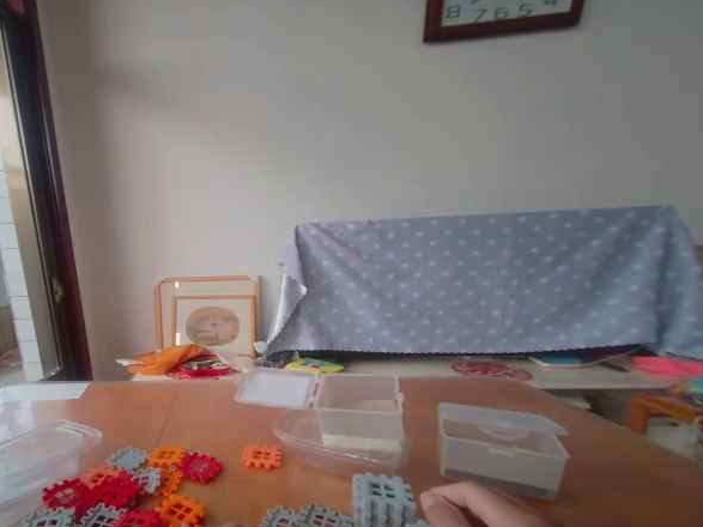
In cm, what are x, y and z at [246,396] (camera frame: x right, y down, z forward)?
(-13.4, 24.8, 50.8)

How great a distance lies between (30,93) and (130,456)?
1.61 metres

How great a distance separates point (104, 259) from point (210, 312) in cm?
64.9

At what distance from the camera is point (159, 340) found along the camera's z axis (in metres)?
1.65

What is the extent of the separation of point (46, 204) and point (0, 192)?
0.717 feet

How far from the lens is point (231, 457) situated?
1.701ft

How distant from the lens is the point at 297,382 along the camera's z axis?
1.837ft

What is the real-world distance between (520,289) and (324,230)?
813 millimetres

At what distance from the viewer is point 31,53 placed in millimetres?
1151

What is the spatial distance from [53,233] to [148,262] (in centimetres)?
51.7

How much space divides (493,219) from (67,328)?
1745 mm

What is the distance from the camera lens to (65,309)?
4.258 feet

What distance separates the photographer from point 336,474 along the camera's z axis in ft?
1.70

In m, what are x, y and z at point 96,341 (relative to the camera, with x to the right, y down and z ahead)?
(-1.227, 0.502, 1.602)

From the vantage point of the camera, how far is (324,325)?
1612mm

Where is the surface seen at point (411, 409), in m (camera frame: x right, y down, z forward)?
(0.108, 0.354, 0.751)

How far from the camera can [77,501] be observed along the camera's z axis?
339mm

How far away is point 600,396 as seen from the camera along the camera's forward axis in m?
2.14
